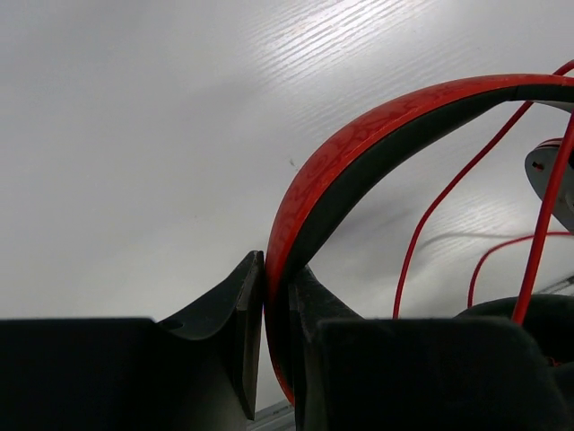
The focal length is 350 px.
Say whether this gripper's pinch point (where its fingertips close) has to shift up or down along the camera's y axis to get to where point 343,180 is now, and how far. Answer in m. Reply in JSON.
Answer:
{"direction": "up", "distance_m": 0.028}

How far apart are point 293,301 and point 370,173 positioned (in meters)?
0.046

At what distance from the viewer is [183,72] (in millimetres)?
276

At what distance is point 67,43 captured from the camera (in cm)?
27.3

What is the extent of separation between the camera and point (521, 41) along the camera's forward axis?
0.268 meters

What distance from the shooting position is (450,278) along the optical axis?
0.299m

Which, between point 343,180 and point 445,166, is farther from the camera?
point 445,166

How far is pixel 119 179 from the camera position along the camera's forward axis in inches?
11.40

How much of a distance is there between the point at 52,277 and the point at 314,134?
0.258 meters

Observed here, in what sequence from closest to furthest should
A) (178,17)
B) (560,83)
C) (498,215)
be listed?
(560,83) → (178,17) → (498,215)

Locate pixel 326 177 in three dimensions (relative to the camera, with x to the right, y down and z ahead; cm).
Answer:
(1.1, -1.3, 10.6)

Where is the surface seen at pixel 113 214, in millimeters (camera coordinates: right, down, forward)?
(-148, -5, 294)

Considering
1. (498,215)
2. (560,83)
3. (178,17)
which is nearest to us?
(560,83)

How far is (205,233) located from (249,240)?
3.8 cm

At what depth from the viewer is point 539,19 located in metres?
0.265

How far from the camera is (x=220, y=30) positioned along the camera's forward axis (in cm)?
27.0

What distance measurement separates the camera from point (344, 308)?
0.281ft

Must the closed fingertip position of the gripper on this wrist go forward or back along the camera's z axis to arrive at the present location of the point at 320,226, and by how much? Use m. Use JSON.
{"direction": "back", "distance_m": 0.039}

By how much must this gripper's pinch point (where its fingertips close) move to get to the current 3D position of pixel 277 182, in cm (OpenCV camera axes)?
(-0.4, -4.7, 13.9)

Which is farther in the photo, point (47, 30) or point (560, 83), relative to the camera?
point (47, 30)

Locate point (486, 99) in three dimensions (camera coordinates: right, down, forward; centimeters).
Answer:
(5.9, -3.6, 10.4)

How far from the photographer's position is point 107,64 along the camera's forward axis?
0.903ft

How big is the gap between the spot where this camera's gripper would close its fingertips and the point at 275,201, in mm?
145

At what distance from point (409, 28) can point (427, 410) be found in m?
0.301

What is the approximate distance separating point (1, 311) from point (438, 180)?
0.396 m

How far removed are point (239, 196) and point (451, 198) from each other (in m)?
0.175
